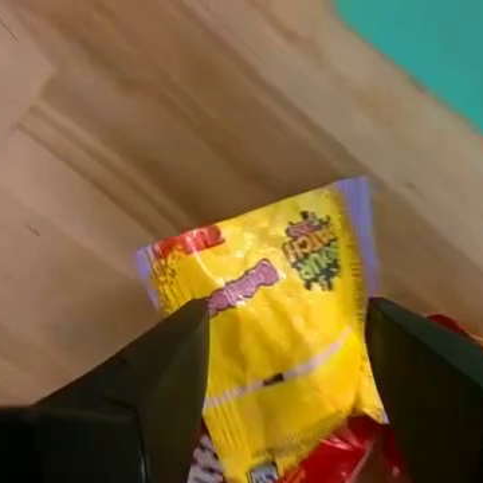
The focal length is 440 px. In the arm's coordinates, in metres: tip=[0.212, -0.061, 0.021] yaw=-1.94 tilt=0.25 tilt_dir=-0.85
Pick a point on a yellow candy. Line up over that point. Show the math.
Yellow candy: pixel (271, 322)
Where the gripper would land: (284, 301)
Gap right in the picture ≈ -0.005 m
Gap up in the picture ≈ -0.005 m
Picture right, in the arm's axes = (cos(yaw), sin(yaw)) = (cos(-1.94), sin(-1.94)) = (-0.361, -0.933)
Picture up, in the arm's axes = (-sin(yaw), cos(yaw)) = (0.933, -0.361)
Move = gap right · picture right + gap up · picture up = -0.005 · (-0.361, -0.933) + (-0.005) · (0.933, -0.361) = (-0.003, 0.006) m
Goal = tip + move = (0.212, -0.061) + (-0.003, 0.006) = (0.209, -0.055) m
Distance to move = √((-0.003)² + 0.006²) = 0.007 m
Lined up before the move (within 0.02 m)? 0.007 < 0.02, so yes
